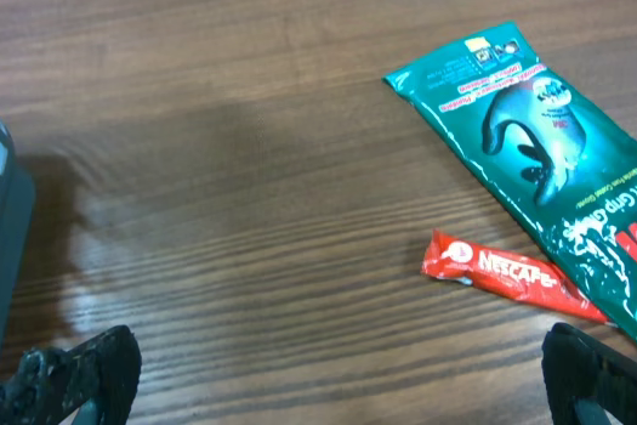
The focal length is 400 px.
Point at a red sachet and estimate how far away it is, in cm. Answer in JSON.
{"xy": [524, 278], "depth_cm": 24.5}
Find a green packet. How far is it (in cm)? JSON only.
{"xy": [626, 222], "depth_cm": 26.1}
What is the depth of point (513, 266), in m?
0.247
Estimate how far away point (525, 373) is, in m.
0.225
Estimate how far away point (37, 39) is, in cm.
35.4
